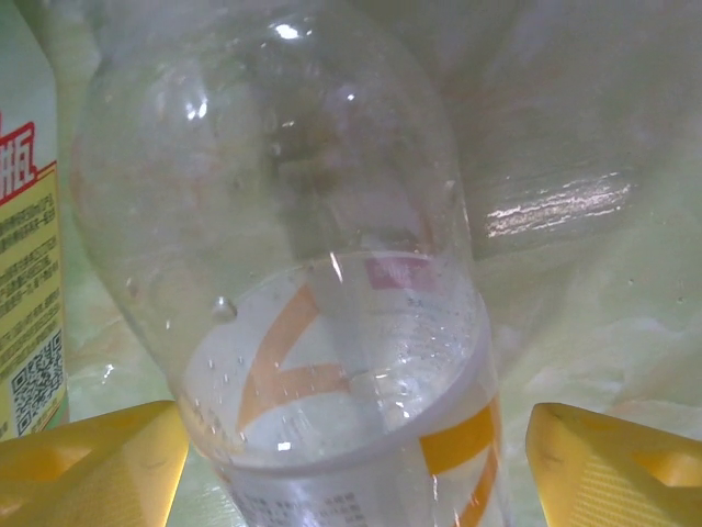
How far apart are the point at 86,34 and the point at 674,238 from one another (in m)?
0.16

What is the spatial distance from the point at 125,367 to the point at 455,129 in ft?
0.41

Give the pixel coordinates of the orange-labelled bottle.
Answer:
(329, 275)

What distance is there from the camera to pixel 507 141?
106 millimetres

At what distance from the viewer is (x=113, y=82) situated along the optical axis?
9.8 cm

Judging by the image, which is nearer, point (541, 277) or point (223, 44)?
point (223, 44)

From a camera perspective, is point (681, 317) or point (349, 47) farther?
point (681, 317)

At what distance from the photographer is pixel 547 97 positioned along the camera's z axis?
0.331 ft

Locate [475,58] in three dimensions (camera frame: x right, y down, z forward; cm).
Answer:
(2.8, -4.6, 9.7)

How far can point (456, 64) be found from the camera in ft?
0.32

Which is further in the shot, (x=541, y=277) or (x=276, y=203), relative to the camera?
(x=541, y=277)

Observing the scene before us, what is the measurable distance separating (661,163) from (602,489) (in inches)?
3.30

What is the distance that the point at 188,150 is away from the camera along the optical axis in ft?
0.33

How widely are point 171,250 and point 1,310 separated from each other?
0.04 m

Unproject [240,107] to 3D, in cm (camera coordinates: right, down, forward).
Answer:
(-2.5, -3.5, 9.7)

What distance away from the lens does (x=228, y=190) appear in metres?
0.10

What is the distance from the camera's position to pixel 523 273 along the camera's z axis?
12.4cm

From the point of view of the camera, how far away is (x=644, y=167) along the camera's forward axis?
0.11 metres
